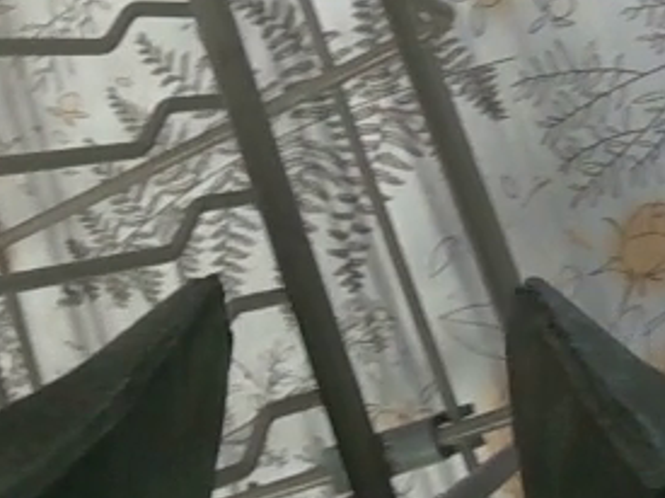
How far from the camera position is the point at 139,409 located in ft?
0.327

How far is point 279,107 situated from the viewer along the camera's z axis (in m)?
0.303

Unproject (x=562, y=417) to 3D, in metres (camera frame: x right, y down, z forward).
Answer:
(0.020, 0.015, 0.093)

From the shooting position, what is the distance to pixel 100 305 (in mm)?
334

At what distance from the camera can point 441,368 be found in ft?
0.938

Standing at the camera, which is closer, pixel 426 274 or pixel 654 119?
pixel 654 119

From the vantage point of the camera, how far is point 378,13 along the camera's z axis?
29.0 centimetres

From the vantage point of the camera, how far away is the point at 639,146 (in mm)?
260

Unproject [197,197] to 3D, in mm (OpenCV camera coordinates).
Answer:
(-40, -16, 317)

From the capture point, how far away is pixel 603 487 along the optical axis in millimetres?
77

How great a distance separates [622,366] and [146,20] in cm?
24.6

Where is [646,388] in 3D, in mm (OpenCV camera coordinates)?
(30, 13, 101)

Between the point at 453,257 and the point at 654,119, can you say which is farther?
the point at 453,257

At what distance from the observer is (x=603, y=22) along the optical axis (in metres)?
0.263

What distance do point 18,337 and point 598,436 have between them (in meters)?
0.288

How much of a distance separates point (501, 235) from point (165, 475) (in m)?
0.196

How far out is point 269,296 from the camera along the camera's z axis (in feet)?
1.007

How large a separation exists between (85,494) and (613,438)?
4.3cm

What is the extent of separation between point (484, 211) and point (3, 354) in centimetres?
17.2

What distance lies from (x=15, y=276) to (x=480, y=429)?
16.6cm
